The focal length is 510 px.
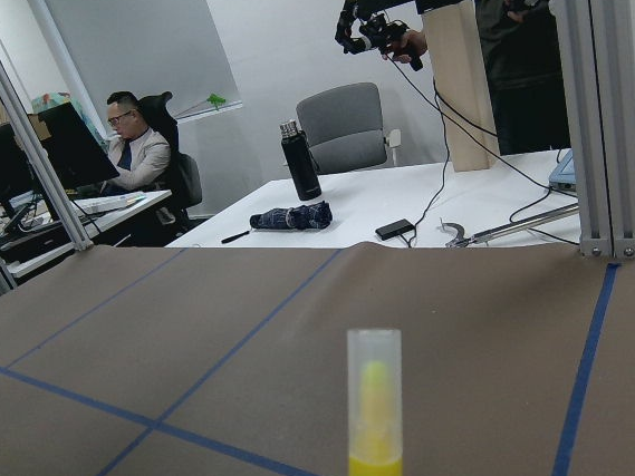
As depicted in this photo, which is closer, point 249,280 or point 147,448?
point 147,448

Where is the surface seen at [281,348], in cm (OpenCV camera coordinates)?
(-4.3, 13.4, 62.3)

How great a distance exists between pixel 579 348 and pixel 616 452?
4.71 inches

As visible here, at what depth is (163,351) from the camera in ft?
2.322

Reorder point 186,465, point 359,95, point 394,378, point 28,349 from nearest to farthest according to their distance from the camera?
point 394,378 < point 186,465 < point 28,349 < point 359,95

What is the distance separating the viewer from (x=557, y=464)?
14.40 inches

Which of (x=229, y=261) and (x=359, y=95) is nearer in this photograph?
(x=229, y=261)

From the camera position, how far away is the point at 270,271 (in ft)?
2.765

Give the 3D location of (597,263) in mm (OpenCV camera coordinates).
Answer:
(317, 29, 573)

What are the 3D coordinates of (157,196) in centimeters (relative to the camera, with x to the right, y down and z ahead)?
(-67.7, -17.5, 220.6)

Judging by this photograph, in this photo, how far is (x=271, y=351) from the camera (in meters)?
0.622

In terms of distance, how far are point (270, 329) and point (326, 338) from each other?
9.3cm

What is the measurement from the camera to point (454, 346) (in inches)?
20.55

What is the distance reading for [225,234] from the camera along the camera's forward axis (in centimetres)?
142.6

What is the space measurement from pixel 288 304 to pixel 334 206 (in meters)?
0.676

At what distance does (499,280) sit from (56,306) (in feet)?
2.731

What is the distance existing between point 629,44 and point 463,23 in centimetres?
75.0

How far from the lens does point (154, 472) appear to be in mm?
494

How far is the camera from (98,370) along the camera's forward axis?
716 mm

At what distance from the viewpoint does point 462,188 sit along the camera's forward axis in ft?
3.901

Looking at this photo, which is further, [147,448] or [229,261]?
[229,261]

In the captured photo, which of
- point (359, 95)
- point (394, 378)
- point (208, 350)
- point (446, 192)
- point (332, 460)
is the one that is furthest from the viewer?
point (359, 95)

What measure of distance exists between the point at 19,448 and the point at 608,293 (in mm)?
675
